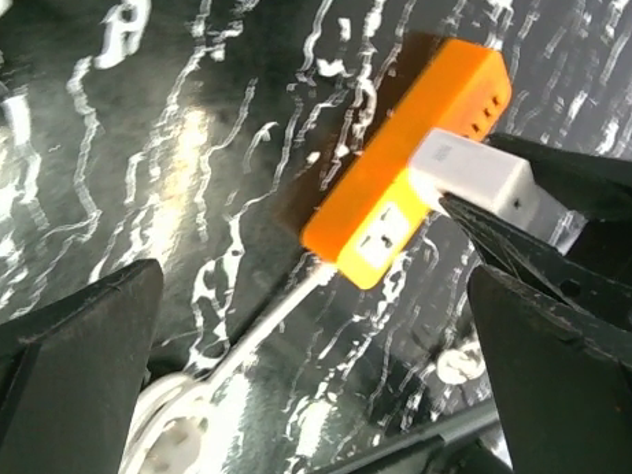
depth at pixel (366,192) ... 0.300 m
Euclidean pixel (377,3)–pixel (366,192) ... 0.101 m
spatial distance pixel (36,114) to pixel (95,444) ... 0.128 m
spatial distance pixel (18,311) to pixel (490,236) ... 0.214 m
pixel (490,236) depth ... 0.266 m
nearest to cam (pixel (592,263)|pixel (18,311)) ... pixel (18,311)
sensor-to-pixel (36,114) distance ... 0.187 m
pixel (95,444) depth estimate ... 0.109 m
